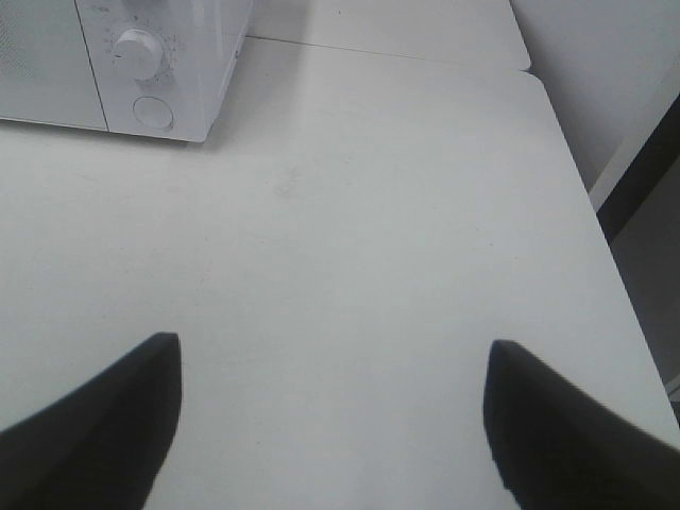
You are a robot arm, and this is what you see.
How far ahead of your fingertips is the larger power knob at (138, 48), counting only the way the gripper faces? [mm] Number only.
354
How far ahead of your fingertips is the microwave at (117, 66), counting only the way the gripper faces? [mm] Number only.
362
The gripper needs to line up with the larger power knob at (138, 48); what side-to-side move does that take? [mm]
153 to the left
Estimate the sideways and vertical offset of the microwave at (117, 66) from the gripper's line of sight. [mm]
175 to the left, then 46 up
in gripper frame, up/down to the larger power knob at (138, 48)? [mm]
60 up
